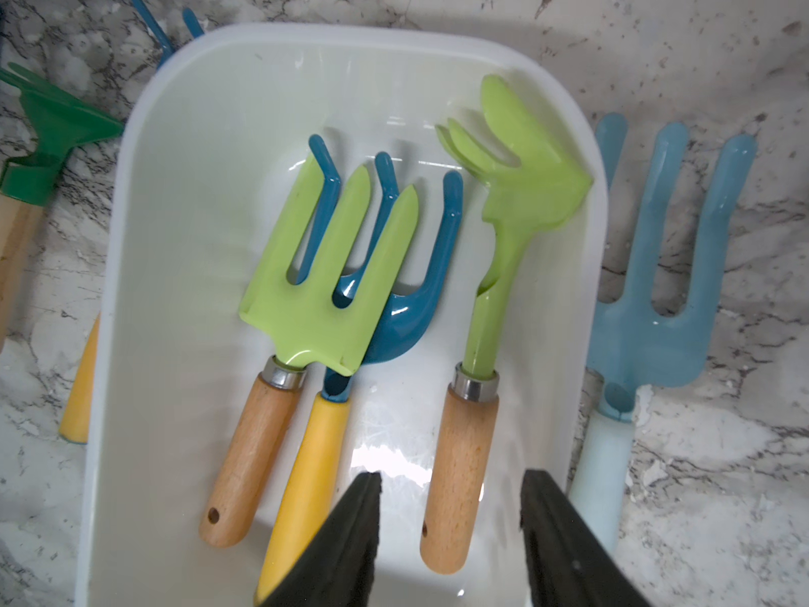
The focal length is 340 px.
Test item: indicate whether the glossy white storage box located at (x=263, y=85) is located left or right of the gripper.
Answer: Going by the photo, left.
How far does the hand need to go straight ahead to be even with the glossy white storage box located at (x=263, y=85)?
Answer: Approx. 7.9 cm.
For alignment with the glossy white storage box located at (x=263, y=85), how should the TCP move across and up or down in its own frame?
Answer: It's 6.6 cm to the left and 9.8 cm up in the gripper's frame.
